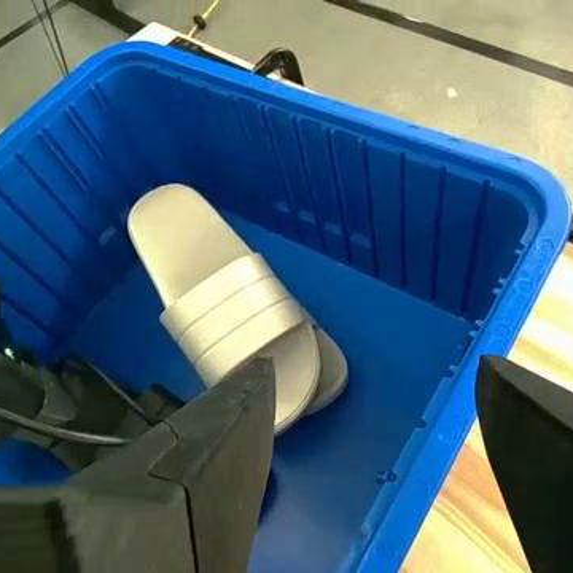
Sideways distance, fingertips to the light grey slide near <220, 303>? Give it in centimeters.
Left: 8.9 cm
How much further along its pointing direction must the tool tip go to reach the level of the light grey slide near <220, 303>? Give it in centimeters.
27.9 cm
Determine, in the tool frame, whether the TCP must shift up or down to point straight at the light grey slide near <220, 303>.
Down
